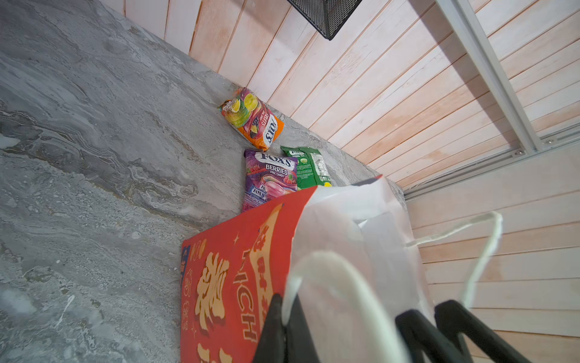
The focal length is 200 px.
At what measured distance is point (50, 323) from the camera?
0.221 meters

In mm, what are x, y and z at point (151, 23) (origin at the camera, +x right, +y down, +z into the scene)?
(-267, -306, 408)

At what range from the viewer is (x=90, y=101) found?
316mm

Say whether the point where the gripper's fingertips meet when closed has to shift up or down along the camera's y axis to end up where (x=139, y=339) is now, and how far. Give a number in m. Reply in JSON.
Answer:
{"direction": "down", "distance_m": 0.128}

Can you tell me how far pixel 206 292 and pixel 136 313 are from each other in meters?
0.161

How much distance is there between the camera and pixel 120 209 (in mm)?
290

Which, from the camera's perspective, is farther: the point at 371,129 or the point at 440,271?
the point at 440,271

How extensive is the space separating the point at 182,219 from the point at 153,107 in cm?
20.2

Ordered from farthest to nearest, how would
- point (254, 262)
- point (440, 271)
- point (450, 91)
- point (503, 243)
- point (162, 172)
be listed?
1. point (440, 271)
2. point (503, 243)
3. point (450, 91)
4. point (162, 172)
5. point (254, 262)

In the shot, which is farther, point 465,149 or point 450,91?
point 465,149

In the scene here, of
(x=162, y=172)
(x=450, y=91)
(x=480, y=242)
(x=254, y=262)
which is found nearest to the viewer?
(x=254, y=262)

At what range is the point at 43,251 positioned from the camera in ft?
0.774

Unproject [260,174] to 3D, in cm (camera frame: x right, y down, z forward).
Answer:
(-5.0, -2.4, 41.8)

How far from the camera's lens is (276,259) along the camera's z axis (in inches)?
4.04

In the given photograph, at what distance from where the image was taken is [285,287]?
0.300 ft

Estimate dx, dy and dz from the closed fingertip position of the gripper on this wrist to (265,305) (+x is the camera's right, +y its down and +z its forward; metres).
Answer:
(-0.008, 0.002, 0.004)

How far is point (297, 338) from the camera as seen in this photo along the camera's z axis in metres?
0.066

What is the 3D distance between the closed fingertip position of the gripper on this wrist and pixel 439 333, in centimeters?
7.5

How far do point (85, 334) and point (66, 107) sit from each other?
0.288 metres

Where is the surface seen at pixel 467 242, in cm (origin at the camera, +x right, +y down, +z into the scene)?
(62.0, 17.7, 68.9)

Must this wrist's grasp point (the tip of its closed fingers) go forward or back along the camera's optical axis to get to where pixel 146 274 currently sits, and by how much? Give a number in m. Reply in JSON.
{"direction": "forward", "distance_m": 0.188}

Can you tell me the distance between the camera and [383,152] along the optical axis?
0.696 m

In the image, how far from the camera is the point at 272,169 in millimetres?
434

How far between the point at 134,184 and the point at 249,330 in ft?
0.984

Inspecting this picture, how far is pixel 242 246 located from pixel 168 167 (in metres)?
0.279

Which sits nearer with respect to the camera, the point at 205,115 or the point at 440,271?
the point at 205,115

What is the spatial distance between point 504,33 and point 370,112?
270mm
